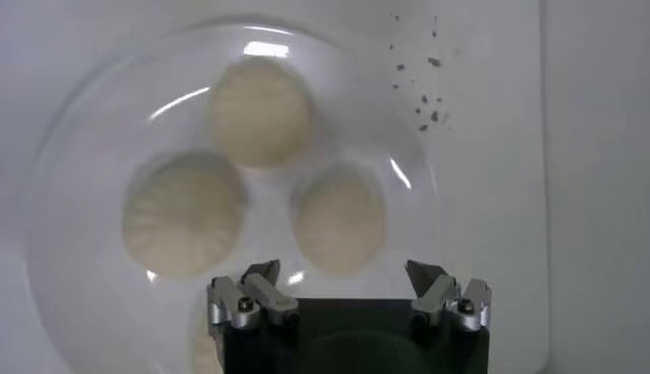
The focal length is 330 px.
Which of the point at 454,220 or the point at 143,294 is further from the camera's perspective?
the point at 454,220

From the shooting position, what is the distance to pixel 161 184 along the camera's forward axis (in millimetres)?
244

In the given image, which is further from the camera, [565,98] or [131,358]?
[565,98]

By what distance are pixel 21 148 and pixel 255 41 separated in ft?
0.57

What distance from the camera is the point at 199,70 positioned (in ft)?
0.80

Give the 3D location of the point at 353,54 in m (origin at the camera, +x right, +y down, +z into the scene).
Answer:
(0.021, -0.111, 0.274)

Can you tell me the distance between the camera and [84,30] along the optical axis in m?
0.23

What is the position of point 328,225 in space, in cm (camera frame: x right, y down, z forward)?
(0.0, 3.1, 28.0)

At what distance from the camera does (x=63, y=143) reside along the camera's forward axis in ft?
0.74

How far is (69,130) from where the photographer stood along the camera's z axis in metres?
0.23

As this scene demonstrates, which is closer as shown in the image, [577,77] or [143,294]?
[143,294]

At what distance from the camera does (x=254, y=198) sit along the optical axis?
262 mm

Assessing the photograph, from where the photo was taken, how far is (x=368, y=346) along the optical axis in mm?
132

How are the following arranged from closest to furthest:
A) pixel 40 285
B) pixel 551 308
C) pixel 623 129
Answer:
1. pixel 40 285
2. pixel 623 129
3. pixel 551 308

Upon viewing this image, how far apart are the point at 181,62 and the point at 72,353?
22.0cm

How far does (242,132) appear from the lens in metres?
0.26

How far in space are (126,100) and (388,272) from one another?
248 millimetres

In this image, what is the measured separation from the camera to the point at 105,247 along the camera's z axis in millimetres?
236

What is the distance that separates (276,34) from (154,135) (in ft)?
0.39

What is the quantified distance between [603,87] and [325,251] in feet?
0.96

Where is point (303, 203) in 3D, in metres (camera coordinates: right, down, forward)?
(-0.021, 0.012, 0.273)

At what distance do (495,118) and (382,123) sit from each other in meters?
0.12

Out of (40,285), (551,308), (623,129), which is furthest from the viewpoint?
(551,308)
